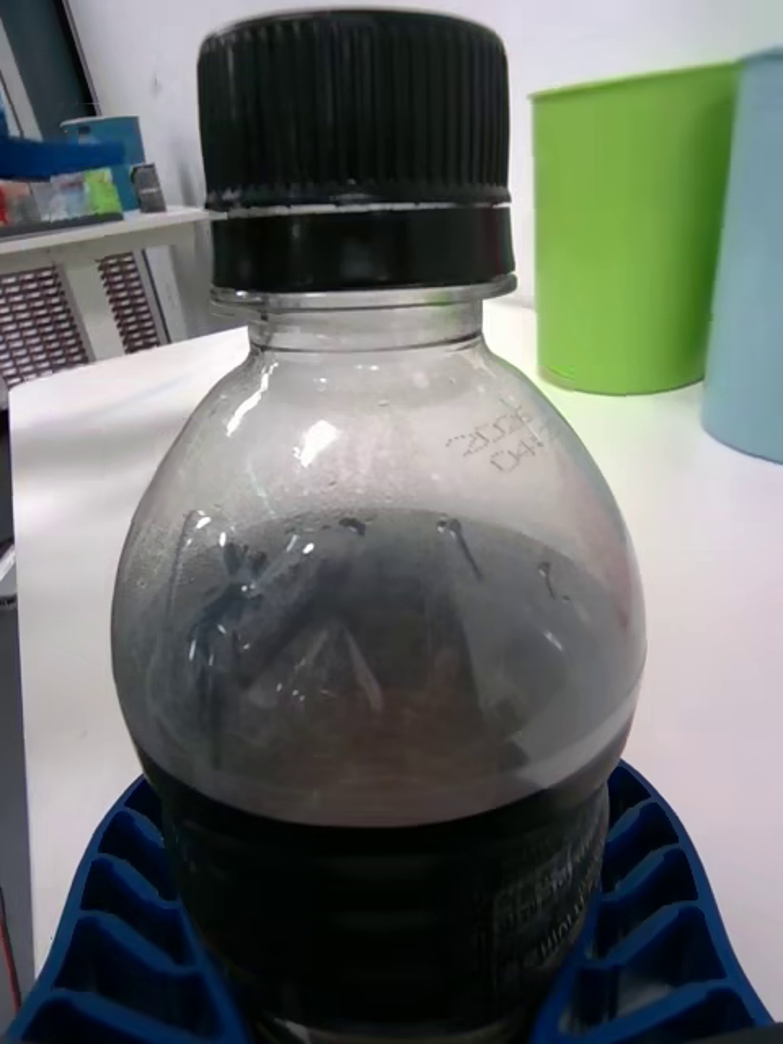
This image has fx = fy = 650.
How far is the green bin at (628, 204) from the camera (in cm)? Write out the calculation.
True size ≈ 21.6 cm
Edges: (634, 78), (639, 392)
Apparent size = √((639 - 634)² + (392 - 78)²) = 314 px
Depth = focal length · true size / apparent size = 650 · 21.6 / 314 = 44.7 cm
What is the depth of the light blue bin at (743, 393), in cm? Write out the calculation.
True size ≈ 22.0 cm
Edges: (743, 62), (743, 451)
Apparent size = 451 - 62 = 389 px
Depth = focal length · true size / apparent size = 650 · 22.0 / 389 = 36.8 cm
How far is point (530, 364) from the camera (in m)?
0.620
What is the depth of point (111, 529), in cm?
43.2
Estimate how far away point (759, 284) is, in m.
0.372
